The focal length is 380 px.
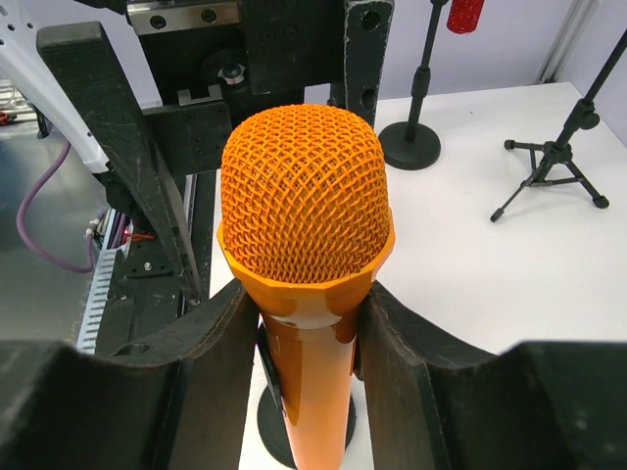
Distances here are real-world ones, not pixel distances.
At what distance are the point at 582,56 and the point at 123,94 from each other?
861mm

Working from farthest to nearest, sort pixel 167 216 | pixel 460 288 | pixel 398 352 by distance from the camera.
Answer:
pixel 460 288
pixel 167 216
pixel 398 352

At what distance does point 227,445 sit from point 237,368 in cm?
1.9

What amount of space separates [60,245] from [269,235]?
0.624 meters

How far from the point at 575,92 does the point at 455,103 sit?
0.236 meters

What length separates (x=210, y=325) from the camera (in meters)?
0.091

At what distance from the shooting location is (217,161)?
213mm

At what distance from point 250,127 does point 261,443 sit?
0.413 meters

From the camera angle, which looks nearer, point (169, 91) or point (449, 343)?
point (449, 343)

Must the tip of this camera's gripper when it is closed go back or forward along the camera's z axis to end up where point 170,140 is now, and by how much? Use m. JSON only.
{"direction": "forward", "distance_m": 0.043}

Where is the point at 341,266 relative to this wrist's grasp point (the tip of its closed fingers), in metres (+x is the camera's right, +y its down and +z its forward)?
(0.009, -0.010, -0.055)

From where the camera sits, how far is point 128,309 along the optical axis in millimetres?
509

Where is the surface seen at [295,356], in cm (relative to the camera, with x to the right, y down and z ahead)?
(-0.7, 4.2, 13.0)

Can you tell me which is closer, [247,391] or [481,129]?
[247,391]

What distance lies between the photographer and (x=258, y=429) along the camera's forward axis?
0.424 metres

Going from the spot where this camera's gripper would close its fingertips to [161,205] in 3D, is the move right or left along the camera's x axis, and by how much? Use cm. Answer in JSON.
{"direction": "left", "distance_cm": 6.4}

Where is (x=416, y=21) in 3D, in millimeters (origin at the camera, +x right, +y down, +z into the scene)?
(184, -387, 689)

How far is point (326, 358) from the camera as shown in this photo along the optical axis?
131 mm

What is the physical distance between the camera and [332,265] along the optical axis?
9.4 centimetres

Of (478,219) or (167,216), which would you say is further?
(478,219)

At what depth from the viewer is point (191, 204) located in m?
0.620

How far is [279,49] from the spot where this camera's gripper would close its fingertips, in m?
0.101

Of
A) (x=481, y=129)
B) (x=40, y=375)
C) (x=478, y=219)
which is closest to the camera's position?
(x=40, y=375)

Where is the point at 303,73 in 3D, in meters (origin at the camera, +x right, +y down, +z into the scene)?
(-0.006, -0.075, 0.180)

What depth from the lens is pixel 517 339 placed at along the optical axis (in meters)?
0.467

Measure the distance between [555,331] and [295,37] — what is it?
1.573 ft

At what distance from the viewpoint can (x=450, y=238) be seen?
55.7cm
